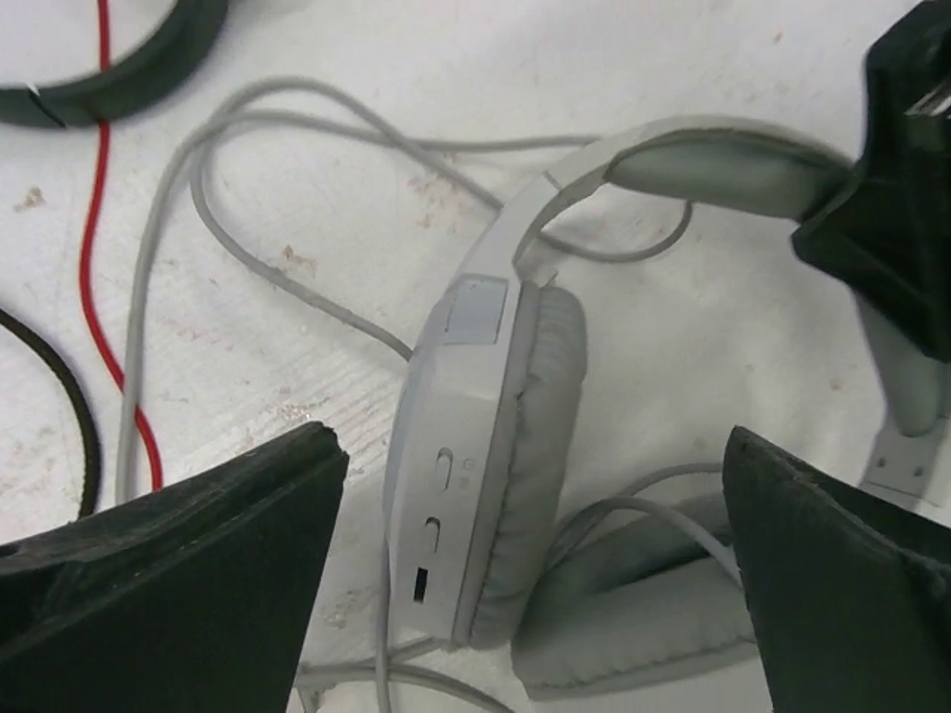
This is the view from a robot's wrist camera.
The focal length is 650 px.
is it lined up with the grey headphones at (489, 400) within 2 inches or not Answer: Yes
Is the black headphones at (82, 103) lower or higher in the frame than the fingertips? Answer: Higher
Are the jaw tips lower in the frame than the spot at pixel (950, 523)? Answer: No
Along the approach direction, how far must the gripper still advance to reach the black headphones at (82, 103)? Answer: 5.5 inches
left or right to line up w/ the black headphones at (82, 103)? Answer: Left
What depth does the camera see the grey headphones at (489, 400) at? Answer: 7.0 inches
